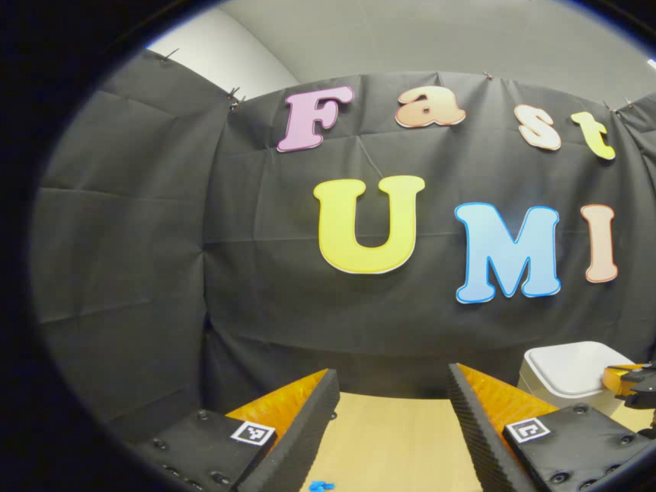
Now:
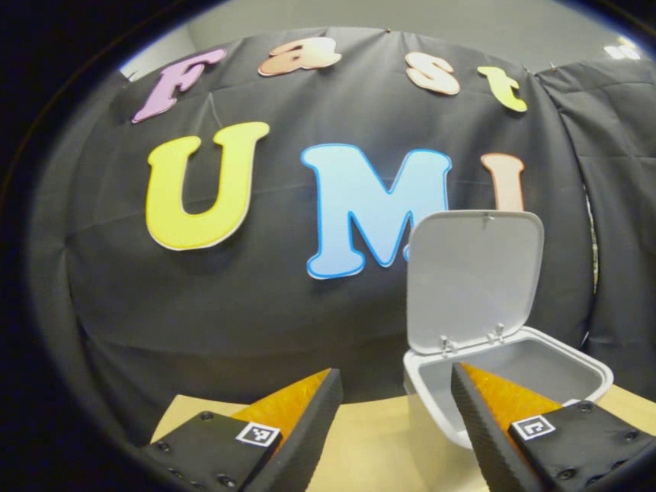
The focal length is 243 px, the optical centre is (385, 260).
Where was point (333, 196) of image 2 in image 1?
[477, 244]
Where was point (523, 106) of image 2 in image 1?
[612, 153]
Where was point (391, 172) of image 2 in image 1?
[516, 225]
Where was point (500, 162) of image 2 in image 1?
[596, 213]
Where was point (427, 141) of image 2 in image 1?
[541, 197]
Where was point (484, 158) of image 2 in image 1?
[583, 209]
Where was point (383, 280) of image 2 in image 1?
[505, 306]
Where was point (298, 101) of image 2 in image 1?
[440, 157]
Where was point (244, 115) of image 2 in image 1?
[397, 165]
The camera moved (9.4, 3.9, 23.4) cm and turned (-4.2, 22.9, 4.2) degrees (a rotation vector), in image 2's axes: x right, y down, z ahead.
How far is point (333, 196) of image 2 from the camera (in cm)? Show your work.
Same point in image 1: (477, 244)
Lens distortion: too large to triangulate
Depth by eye: about 51.9 cm
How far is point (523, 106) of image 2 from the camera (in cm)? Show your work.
Same point in image 1: (612, 153)
Lens distortion: too large to triangulate
Depth by eye: about 66.5 cm
